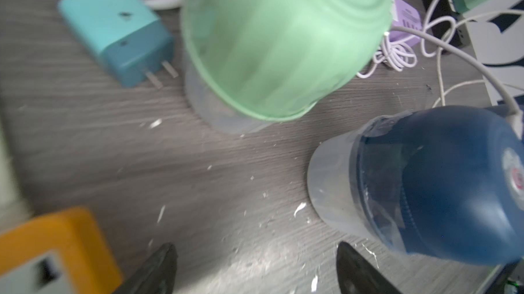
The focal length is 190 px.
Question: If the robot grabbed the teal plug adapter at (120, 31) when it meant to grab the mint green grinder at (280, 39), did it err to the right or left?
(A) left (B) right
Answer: (A)

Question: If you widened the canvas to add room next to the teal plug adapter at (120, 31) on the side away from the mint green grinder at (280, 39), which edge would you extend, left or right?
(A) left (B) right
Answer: (A)

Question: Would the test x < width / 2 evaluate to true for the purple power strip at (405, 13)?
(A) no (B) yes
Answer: (A)

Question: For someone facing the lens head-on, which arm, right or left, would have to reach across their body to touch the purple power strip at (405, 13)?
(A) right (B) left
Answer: (A)

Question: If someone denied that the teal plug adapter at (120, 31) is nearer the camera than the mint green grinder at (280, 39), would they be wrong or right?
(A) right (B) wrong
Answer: (A)

